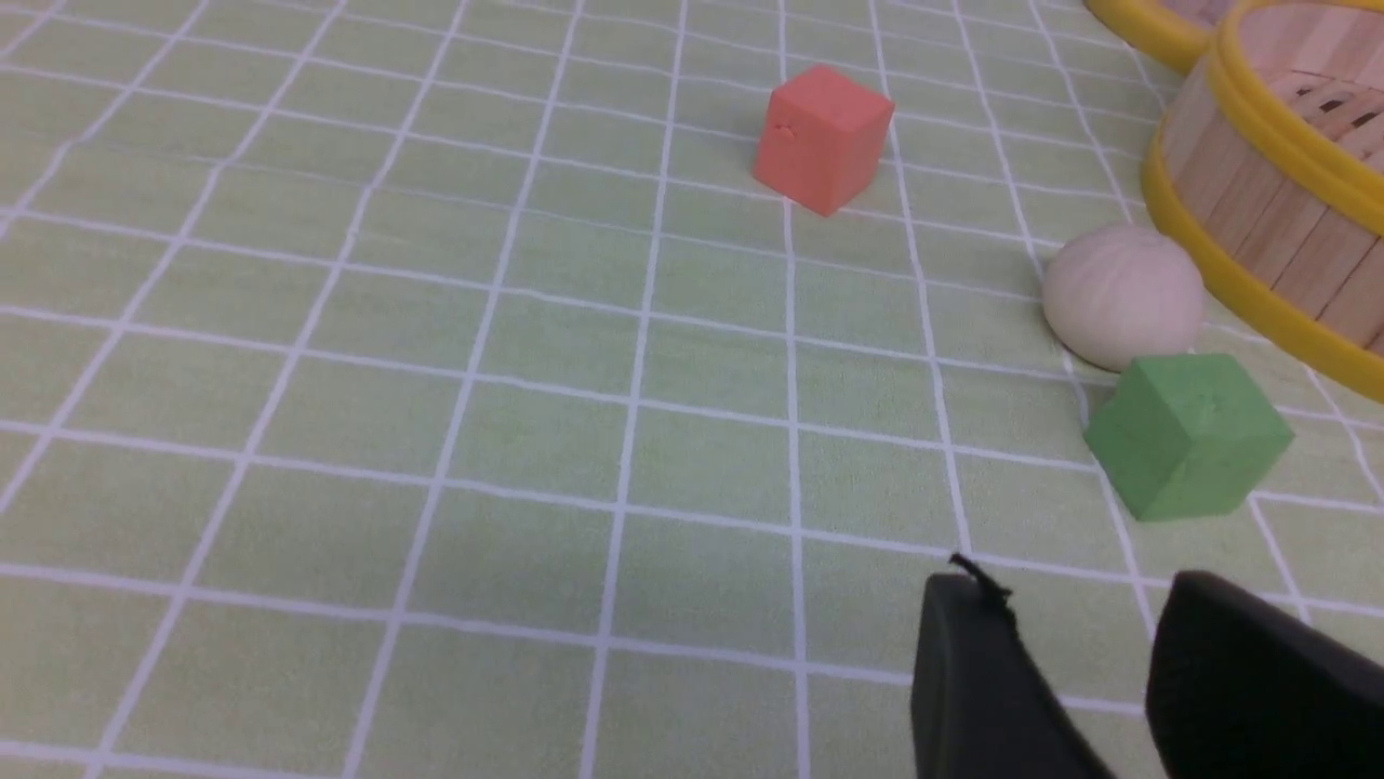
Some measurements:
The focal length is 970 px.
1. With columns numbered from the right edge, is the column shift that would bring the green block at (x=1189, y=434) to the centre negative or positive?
positive
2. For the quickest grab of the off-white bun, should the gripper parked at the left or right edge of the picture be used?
right
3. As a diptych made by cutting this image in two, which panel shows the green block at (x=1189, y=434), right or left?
right
